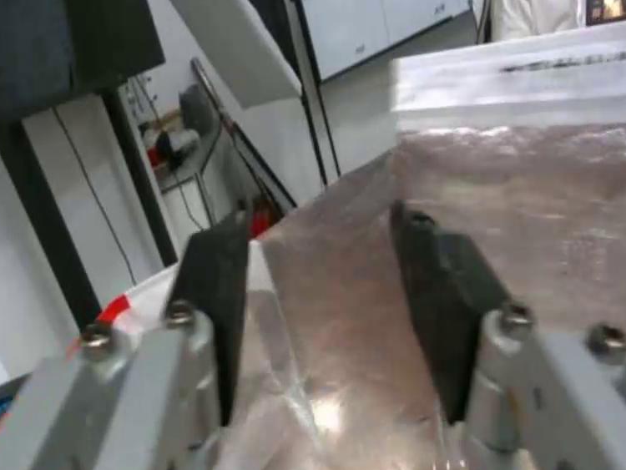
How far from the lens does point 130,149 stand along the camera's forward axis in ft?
4.08

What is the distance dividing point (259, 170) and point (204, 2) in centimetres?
146.8

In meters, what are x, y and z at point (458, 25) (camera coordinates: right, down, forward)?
(0.988, -1.077, 2.844)

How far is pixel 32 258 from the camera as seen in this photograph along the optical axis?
833 mm

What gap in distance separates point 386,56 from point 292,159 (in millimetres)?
835

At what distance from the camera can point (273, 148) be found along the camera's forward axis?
9.462 feet

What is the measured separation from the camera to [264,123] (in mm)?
2824

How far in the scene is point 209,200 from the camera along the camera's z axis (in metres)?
2.00

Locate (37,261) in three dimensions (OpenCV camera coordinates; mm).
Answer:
(-600, 44, 843)

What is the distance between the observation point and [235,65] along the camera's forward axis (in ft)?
5.55

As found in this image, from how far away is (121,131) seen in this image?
1.22 meters

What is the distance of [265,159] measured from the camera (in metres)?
2.90

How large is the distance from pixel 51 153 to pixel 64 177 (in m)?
0.06

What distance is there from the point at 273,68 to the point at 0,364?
3.775 feet

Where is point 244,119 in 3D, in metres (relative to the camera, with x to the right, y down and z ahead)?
(-0.486, -0.598, 2.793)

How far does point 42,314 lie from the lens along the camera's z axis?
827mm
